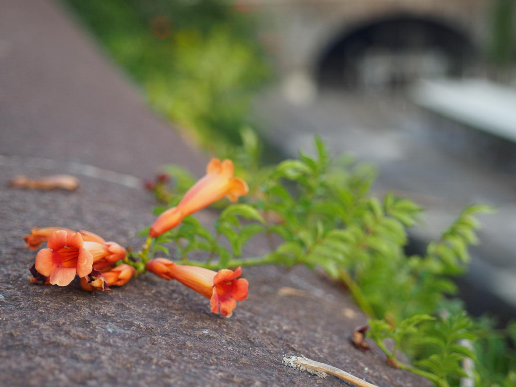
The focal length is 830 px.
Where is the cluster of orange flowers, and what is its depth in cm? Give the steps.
Position in the image: (107, 254)
Edge pixels: (31, 269), (245, 194)
Span in the image = sqrt((245 - 31)**2 + (269 - 194)**2) = 227 px
Physical span ~ 15.4 cm
Distance = focal length * physical span / span in the image = 830 * 15.4 / 227 = 56.3 cm
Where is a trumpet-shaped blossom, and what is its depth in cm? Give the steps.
Position in the image: (206, 283)
Edge pixels: (148, 262), (245, 297)
Span in the image = sqrt((245 - 148)**2 + (297 - 262)**2) = 103 px
Physical span ~ 7.0 cm
Distance = focal length * physical span / span in the image = 830 * 7.0 / 103 = 56.4 cm
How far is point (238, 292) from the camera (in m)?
0.55
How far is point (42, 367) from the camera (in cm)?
47.2
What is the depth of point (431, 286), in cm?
78.2
